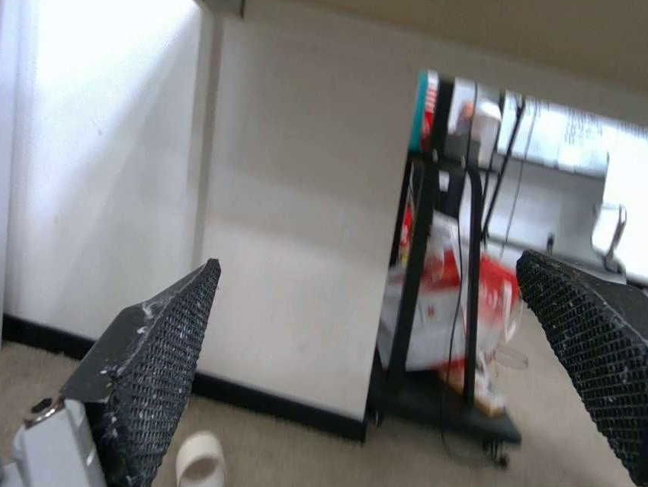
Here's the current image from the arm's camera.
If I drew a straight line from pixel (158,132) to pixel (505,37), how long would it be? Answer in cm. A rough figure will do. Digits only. 71
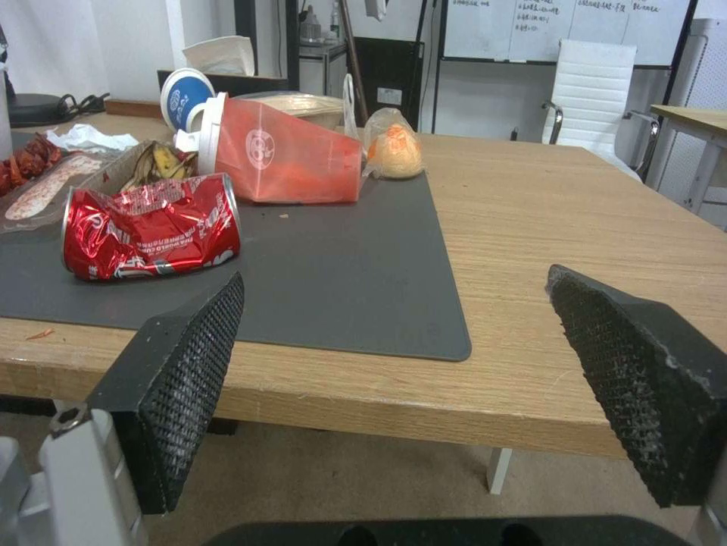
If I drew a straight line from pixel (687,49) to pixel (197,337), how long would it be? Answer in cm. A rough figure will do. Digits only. 316
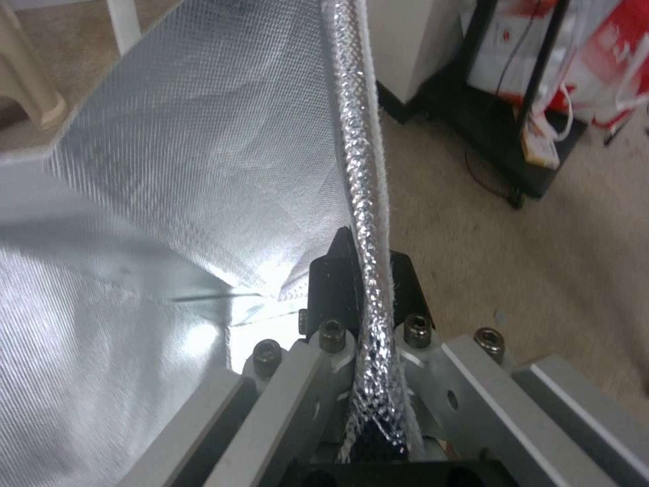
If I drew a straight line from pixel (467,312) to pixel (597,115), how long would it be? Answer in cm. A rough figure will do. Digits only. 60
